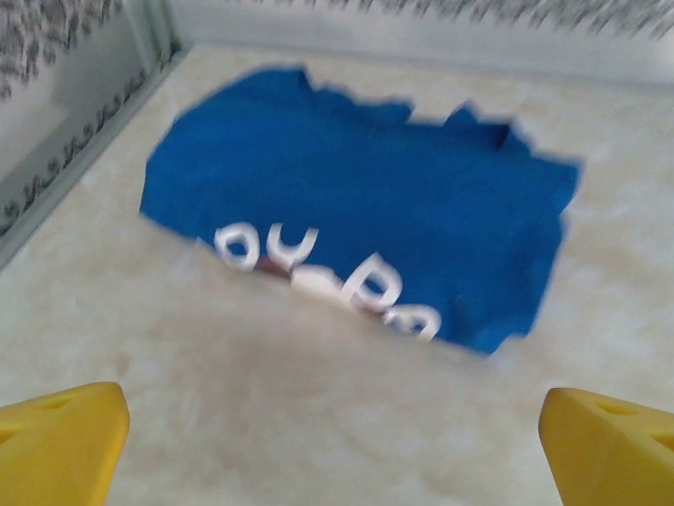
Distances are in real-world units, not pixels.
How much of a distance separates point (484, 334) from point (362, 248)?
3.07 inches

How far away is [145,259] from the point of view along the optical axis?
0.274 meters

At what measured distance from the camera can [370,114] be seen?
310mm

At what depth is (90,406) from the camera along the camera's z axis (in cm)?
8.2

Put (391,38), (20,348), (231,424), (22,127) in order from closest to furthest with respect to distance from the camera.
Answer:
(231,424), (20,348), (22,127), (391,38)

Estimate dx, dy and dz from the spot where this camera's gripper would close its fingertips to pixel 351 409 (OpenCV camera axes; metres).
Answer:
(0.010, 0.044, 0.119)

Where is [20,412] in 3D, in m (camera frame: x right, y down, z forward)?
(-0.057, 0.029, 0.076)

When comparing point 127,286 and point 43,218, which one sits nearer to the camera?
point 127,286

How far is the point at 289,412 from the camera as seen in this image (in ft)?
0.695

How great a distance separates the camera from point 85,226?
29.3 cm

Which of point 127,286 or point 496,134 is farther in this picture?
point 496,134

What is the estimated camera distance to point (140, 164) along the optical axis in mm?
336

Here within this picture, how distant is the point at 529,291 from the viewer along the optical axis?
21.1 centimetres

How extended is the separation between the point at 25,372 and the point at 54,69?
0.290 meters

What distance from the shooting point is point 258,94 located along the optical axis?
300 millimetres

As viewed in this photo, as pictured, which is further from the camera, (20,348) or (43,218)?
(43,218)

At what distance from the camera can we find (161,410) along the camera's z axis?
212 millimetres

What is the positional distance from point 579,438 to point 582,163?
32.5cm

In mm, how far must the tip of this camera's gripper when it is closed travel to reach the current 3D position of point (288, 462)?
123

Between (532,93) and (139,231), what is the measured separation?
1.260 ft

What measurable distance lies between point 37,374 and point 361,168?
0.707 ft

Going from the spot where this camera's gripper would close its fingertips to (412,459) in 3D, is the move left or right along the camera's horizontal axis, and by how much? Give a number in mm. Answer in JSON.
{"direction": "right", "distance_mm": 39}

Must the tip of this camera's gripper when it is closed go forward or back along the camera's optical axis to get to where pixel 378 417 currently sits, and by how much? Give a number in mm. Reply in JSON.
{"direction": "forward", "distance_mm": 116}

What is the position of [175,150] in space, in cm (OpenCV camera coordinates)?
(-9.5, -6.5, 25.2)

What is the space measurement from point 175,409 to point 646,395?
24.8cm

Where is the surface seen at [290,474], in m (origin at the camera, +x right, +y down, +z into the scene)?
(-0.019, 0.102, 0.193)

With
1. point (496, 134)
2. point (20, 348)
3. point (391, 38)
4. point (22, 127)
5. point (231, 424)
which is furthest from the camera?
point (391, 38)
